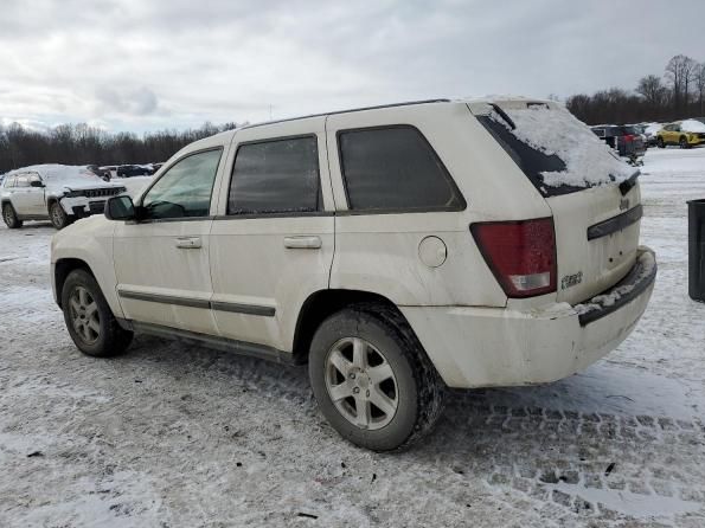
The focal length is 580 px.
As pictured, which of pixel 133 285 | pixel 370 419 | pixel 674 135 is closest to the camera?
pixel 370 419

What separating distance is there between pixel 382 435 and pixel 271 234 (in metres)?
1.30

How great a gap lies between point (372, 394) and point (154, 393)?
1.89 metres

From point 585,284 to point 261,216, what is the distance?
6.18ft

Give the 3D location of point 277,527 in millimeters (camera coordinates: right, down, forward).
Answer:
(-337, 1189, 2632)

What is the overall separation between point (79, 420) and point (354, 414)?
187 centimetres

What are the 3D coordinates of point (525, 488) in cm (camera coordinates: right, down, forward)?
(84, 109, 281)

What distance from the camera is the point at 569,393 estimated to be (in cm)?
381

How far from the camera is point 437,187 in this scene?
9.40 feet

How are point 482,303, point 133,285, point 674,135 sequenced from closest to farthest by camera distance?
point 482,303 → point 133,285 → point 674,135

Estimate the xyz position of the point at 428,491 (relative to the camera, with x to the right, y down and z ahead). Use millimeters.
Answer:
(370, 1113, 2837)

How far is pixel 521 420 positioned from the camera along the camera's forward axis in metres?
3.47

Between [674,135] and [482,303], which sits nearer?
[482,303]

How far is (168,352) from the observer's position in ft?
16.9

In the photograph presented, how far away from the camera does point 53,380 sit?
458 cm

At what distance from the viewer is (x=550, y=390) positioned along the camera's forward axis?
3.87 meters

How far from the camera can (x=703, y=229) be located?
542cm

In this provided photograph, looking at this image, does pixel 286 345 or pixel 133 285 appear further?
pixel 133 285

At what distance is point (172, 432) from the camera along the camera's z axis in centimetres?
359

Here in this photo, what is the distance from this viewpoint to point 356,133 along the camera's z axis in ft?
10.6

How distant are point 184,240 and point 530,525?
8.95 feet

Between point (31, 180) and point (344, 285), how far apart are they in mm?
16316

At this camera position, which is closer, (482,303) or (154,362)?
(482,303)
